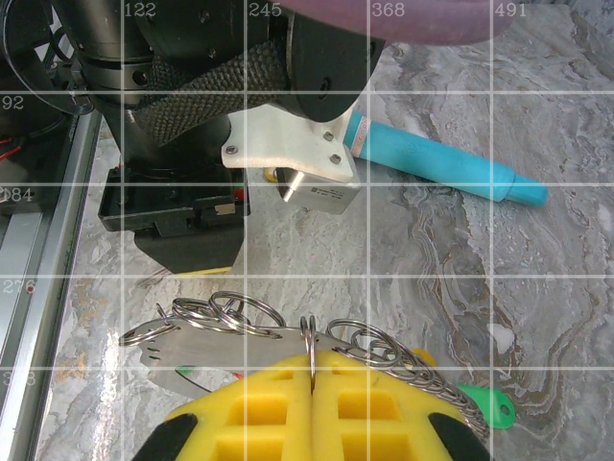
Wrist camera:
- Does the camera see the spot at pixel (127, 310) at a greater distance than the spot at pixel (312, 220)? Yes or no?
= No.
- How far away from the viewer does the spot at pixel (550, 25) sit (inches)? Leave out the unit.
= 22.7
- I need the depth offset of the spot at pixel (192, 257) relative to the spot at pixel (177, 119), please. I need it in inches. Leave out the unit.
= 3.7
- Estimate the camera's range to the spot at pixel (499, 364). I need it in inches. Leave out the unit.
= 9.8
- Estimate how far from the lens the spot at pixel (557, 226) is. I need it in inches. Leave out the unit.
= 12.9
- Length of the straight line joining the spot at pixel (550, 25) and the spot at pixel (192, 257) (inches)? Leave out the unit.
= 26.1
